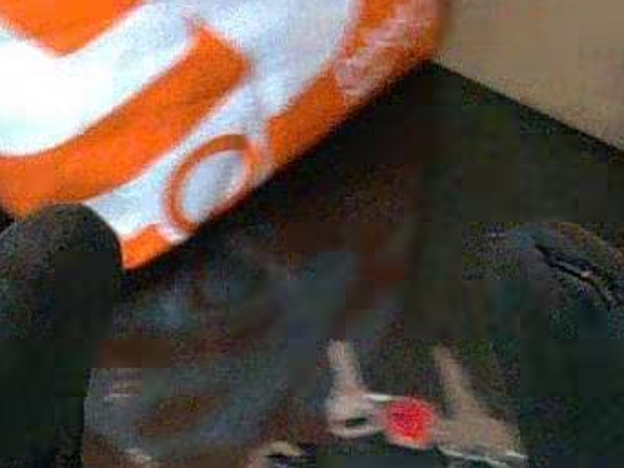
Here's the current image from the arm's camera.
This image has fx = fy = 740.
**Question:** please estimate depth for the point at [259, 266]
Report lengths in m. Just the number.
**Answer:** 0.373

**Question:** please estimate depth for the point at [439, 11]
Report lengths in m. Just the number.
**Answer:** 0.430

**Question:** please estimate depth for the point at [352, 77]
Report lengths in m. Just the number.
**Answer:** 0.388

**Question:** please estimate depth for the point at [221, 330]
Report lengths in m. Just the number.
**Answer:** 0.348

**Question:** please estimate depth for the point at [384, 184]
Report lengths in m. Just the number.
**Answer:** 0.406

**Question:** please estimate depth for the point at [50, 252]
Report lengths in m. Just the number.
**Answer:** 0.080

